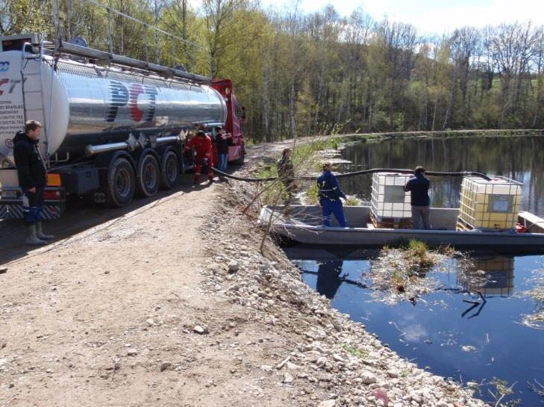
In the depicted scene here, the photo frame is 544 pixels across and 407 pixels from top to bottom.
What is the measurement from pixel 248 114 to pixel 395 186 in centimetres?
3675

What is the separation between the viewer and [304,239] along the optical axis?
40.5ft

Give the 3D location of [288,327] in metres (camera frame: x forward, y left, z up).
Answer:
(5.70, -0.19, -1.45)

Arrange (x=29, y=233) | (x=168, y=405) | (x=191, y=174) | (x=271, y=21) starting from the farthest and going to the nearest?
(x=271, y=21), (x=191, y=174), (x=29, y=233), (x=168, y=405)

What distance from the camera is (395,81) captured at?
6894cm

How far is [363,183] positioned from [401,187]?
1129 centimetres

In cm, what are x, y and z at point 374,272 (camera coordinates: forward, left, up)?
(1070, -225, -152)

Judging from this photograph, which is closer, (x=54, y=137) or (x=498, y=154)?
(x=54, y=137)

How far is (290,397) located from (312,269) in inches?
280

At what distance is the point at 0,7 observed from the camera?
16.6 metres

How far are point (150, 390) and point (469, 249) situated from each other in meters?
9.82

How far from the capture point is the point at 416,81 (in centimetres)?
7569

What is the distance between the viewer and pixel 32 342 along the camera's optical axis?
470 cm

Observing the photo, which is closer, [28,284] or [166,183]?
[28,284]

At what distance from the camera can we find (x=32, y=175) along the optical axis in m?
7.69

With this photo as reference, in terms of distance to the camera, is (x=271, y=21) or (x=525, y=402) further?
(x=271, y=21)

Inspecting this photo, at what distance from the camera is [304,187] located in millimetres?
17422

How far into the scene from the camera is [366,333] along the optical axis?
7.38 m

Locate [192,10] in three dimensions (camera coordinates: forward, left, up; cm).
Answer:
(3023, 491, 1194)

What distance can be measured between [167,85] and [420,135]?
5377 centimetres

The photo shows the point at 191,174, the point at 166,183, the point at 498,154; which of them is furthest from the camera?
the point at 498,154

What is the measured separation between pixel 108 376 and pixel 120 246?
3788 mm

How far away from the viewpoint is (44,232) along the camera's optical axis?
351 inches
